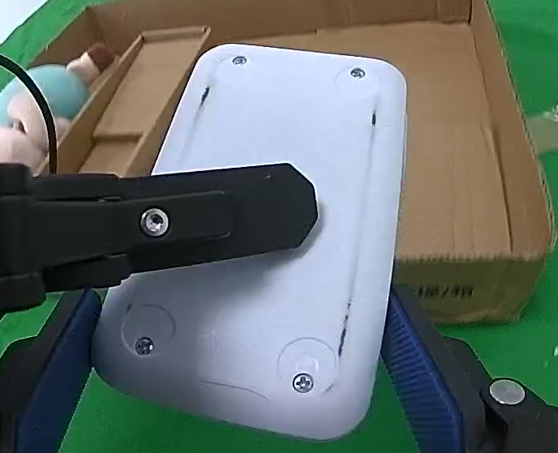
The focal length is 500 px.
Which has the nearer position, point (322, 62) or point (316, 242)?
point (316, 242)

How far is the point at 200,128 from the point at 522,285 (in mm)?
188

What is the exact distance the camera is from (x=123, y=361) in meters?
0.104

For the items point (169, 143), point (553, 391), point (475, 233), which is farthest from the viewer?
point (475, 233)

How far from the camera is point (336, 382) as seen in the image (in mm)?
99

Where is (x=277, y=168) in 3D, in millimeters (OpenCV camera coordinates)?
(0, -13, 107)

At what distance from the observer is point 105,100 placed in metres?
0.411

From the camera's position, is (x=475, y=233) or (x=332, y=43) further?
(x=332, y=43)

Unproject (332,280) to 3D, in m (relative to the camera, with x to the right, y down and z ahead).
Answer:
(0.012, 0.012, 0.109)

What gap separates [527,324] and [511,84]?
6.02 inches

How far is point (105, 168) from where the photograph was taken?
378 millimetres

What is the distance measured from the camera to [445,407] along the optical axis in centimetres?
7.9

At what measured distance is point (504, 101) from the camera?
321 mm

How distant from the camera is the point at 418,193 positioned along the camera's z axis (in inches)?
13.43

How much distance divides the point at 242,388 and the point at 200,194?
0.137 ft

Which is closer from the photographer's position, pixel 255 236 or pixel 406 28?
pixel 255 236

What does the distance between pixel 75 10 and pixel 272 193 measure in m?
0.846

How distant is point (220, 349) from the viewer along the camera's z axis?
104 millimetres

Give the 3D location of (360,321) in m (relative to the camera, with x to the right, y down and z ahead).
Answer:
(0.018, 0.021, 0.105)

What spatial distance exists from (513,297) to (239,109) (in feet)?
0.622

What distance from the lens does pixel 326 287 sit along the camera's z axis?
4.24 inches

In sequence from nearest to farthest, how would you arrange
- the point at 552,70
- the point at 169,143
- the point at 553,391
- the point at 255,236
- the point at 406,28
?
the point at 255,236, the point at 169,143, the point at 553,391, the point at 552,70, the point at 406,28

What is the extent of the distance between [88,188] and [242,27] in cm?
49.5
